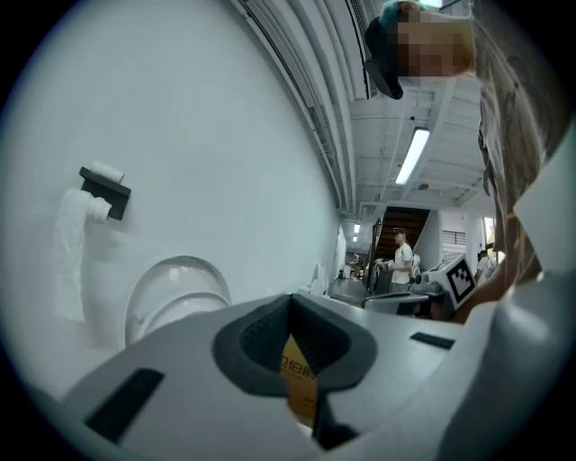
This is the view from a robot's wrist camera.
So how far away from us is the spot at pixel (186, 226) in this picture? 48.2 cm
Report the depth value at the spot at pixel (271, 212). 100.2 cm
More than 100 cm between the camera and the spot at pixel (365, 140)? yep
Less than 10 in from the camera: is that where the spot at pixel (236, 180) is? nope
